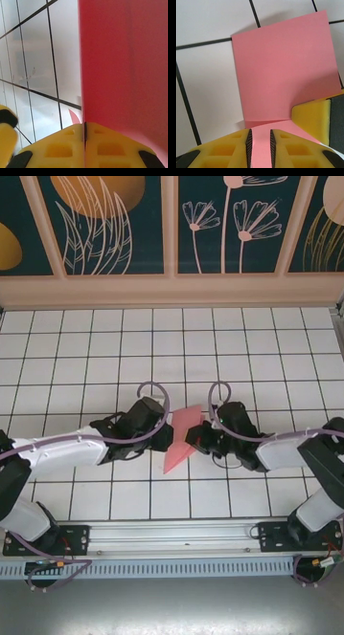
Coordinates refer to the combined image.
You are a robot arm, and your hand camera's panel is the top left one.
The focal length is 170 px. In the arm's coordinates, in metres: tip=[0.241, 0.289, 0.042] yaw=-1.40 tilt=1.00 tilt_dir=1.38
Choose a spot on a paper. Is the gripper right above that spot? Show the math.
Paper: pixel (146, 51)
Spot straight below the gripper: (122, 118)
Offset right in the picture ≈ 0.017 m
Offset up in the picture ≈ 0.044 m
Picture right, in the arm's axes = (cos(yaw), sin(yaw)) = (cos(-1.40), sin(-1.40)) = (0.170, -0.985)
Picture up, in the arm's axes = (-sin(yaw), cos(yaw)) = (0.985, 0.170)
Move = offset right × picture right + offset up × picture up = 0.017 × (0.170, -0.985) + 0.044 × (0.985, 0.170) = (0.046, -0.009) m
Target = tip + move = (0.241, 0.289) + (0.046, -0.009) = (0.287, 0.280) m
Distance to move = √(0.046² + (-0.009)²) = 0.047 m
Lined up (within 0.02 m)? 0.047 ≥ 0.02, so no
